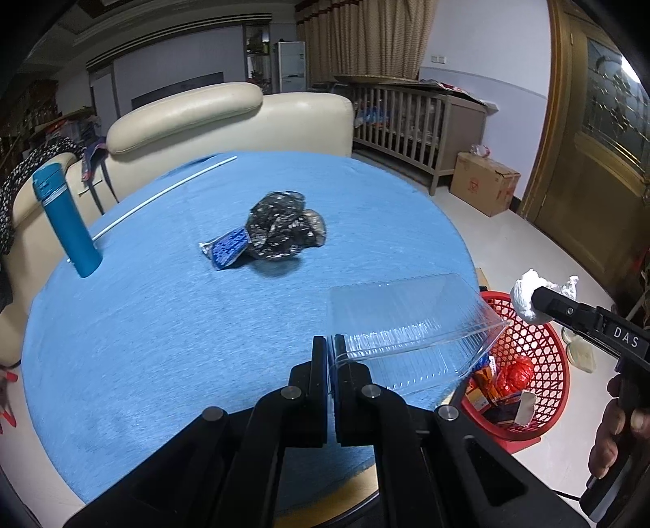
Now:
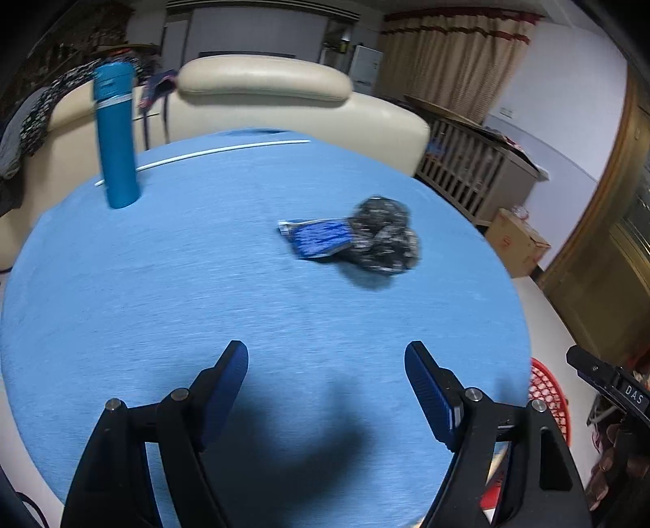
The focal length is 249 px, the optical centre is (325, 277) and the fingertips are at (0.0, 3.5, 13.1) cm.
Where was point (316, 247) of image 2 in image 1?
[226, 257]
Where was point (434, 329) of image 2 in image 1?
[347, 294]
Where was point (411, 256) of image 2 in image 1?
[316, 234]
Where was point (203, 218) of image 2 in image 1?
[150, 260]
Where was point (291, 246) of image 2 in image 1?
[212, 262]
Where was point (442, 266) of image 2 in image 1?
[360, 231]
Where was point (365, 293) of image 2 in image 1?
[275, 281]
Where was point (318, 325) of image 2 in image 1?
[235, 319]
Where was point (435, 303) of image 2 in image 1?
[349, 269]
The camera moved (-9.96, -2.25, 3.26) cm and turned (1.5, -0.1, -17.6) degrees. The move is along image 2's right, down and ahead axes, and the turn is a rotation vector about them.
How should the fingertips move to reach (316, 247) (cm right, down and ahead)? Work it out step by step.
Match in image 1: (226, 257)
Lens distortion: too large to triangulate
Depth by eye ~ 26.0 cm
Right of the camera = (x - centre x) * depth / focal length = (316 - 325) * 26.0 / 249 = -0.9 cm
Down from the camera = (y - centre y) * depth / focal length = (247 - 277) * 26.0 / 249 = -3.1 cm
From the fingertips = (right, down, depth) - fingertips = (-0.9, -3.1, 26.0) - (0.0, 3.5, 13.1) = (-0.9, -6.6, 12.9) cm
Between the fingers? no
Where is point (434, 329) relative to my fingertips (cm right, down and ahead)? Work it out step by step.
Match in image 1: (347, 294)
Lens distortion: too large to triangulate
Depth by eye ~ 24.3 cm
Right of the camera ~ 11.7 cm
Down from the camera ~ 5.5 cm
From the fingertips = (right, down, depth) - fingertips = (11.7, 5.5, 24.3) - (0.0, 3.5, 13.1) = (11.7, 2.0, 11.2) cm
Between the fingers? no
